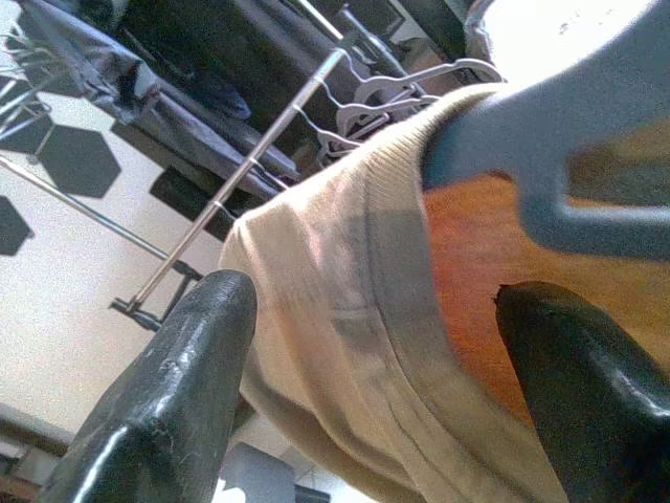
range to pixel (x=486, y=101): 9 centimeters
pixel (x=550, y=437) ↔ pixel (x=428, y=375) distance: 4 centimeters
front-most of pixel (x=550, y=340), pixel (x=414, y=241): Pixel (x=550, y=340)
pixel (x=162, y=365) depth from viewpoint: 6 centimeters
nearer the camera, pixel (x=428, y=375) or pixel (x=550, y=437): Pixel (x=550, y=437)
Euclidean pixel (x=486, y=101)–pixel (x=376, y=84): 66 centimeters
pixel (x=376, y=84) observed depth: 70 centimeters
